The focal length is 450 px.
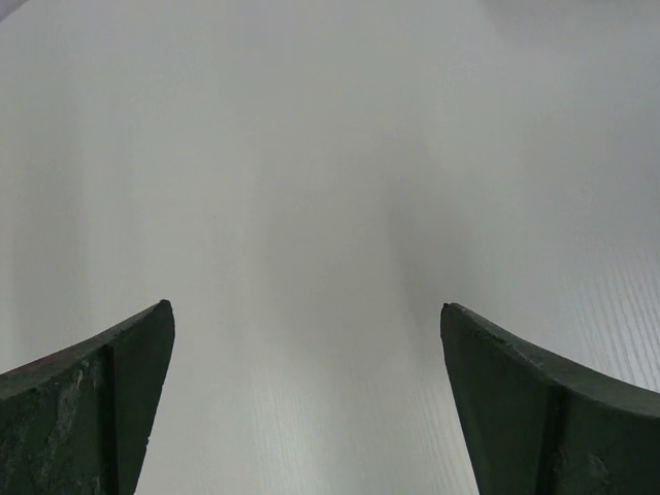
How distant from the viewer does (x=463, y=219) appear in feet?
0.954

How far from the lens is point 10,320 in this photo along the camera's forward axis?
47.1cm

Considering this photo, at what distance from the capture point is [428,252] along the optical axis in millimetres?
297

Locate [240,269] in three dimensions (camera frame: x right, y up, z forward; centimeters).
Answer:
(-7.2, -1.8, 35.6)

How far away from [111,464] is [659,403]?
11.0 centimetres

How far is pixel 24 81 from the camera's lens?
52.8 cm

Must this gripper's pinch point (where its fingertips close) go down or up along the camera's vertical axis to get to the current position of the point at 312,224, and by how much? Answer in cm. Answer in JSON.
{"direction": "up", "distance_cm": 3.9}

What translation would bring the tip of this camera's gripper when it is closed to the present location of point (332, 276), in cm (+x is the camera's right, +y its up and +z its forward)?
(1.0, 0.0, 17.4)

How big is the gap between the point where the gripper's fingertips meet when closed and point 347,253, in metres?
0.174

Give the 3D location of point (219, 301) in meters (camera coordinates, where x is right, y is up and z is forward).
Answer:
(-0.090, -0.044, 0.360)

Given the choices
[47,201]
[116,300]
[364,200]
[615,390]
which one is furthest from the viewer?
[47,201]

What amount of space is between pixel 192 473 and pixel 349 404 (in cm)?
14.9

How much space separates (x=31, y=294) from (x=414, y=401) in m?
0.415

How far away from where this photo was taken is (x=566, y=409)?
0.077 meters

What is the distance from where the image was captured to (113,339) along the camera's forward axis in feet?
0.343

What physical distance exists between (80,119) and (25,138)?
0.098 m

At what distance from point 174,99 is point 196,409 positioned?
0.918 feet

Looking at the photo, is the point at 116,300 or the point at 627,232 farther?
the point at 116,300

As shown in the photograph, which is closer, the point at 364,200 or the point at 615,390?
the point at 615,390

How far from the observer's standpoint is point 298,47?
1.198ft

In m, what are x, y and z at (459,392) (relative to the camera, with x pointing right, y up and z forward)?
(0.038, -0.043, 0.131)

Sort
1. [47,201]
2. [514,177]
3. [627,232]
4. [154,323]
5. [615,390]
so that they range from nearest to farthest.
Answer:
1. [615,390]
2. [154,323]
3. [627,232]
4. [514,177]
5. [47,201]

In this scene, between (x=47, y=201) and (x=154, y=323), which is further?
(x=47, y=201)

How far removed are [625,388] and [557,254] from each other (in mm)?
202

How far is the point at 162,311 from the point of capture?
13.6cm

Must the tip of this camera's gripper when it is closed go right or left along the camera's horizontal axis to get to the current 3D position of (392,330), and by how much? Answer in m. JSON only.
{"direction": "right", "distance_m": 0.050}

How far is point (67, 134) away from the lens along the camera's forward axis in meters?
0.476
